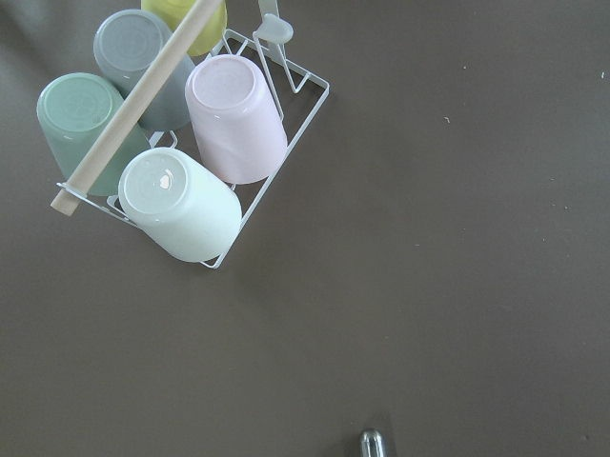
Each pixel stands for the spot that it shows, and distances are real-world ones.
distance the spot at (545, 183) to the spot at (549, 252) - 7.2 cm
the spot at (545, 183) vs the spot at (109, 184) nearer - the spot at (109, 184)
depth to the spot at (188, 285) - 44.4 cm
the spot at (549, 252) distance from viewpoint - 44.1 cm
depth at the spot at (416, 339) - 42.9 cm
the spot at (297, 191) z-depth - 45.8 cm
